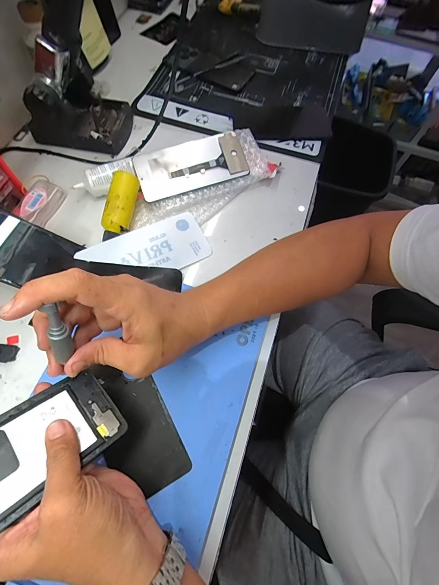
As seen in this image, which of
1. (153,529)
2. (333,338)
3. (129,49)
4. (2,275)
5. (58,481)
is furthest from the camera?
(129,49)

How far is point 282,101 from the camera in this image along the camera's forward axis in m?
0.515

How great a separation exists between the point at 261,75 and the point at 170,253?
45.1cm

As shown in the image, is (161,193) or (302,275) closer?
(302,275)

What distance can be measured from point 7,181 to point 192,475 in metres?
0.430

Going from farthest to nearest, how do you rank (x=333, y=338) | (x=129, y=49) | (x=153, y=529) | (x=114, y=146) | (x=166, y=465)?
1. (x=129, y=49)
2. (x=333, y=338)
3. (x=114, y=146)
4. (x=166, y=465)
5. (x=153, y=529)

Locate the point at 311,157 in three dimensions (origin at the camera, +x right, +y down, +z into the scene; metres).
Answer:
(0.151, -0.223, 0.467)

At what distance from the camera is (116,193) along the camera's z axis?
36.9 cm

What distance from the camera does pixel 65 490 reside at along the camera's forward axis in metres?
0.184

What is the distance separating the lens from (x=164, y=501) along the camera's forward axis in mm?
273

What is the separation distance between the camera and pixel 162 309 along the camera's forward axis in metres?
0.234

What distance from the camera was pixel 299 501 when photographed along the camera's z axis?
415mm

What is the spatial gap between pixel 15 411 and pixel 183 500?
0.174 metres

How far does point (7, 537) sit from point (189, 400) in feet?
0.550

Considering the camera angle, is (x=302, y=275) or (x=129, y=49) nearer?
(x=302, y=275)

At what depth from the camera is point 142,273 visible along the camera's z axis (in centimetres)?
36.1

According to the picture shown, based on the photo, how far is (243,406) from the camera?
31.0 centimetres

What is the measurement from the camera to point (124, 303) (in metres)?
0.212

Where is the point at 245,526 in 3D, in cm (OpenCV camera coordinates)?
(3.8, 33.9, 40.9)

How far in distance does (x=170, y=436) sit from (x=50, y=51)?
483mm

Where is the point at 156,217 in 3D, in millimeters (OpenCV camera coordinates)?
(-89, -107, 402)

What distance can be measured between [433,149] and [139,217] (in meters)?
1.433

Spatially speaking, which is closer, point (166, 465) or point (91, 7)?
point (166, 465)
